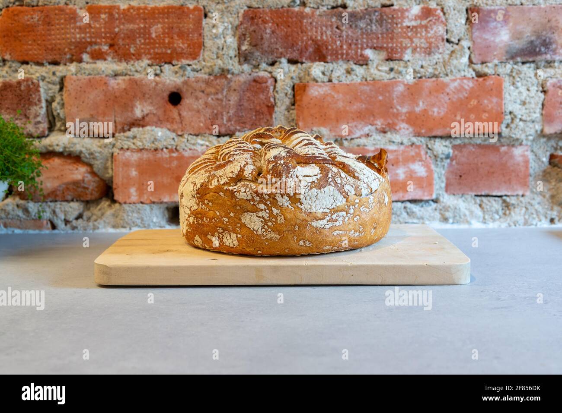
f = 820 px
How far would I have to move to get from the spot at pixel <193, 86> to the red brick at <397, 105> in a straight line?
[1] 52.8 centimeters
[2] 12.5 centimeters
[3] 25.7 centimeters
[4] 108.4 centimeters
3
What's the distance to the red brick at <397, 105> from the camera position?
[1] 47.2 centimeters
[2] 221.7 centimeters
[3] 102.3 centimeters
3
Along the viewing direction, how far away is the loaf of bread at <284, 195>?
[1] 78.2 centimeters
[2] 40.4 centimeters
1
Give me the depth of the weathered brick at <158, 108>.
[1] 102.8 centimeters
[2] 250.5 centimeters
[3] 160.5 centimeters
1
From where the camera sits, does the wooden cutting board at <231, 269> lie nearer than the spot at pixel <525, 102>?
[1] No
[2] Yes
2
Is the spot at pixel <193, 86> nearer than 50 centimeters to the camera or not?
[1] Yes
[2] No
2
